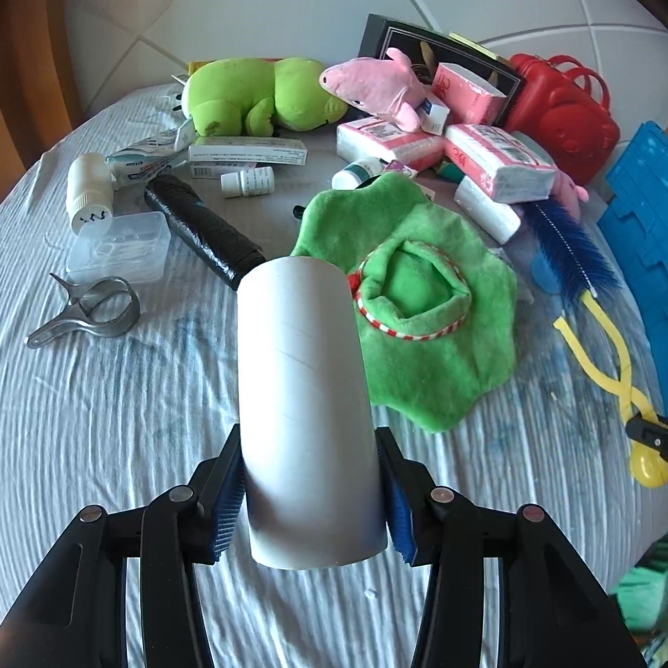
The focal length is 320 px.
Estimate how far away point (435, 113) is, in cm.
26.8
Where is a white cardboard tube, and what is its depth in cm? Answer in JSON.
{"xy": [309, 444], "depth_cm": 8.4}
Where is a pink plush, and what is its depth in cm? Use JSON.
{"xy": [386, 89], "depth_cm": 24.7}
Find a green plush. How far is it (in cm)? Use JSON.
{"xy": [431, 381], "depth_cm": 21.7}
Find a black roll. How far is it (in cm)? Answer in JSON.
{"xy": [215, 240], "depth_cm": 22.7}
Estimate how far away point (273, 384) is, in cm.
9.2
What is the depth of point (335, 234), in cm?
23.7
